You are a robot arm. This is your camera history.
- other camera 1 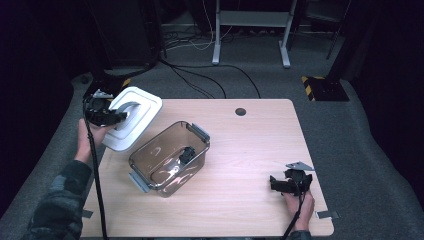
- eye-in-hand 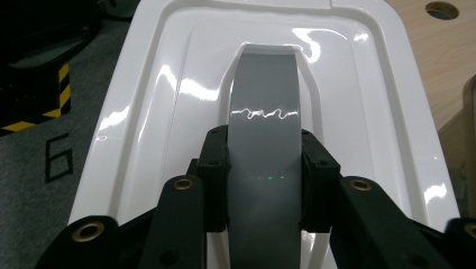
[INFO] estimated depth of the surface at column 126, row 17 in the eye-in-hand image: 147.0 cm
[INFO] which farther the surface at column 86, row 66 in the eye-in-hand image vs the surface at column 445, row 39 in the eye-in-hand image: the surface at column 86, row 66 in the eye-in-hand image
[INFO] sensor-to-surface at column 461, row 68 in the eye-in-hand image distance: 34.2 cm
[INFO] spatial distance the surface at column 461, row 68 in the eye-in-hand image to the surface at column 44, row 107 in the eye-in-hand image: 148.3 cm
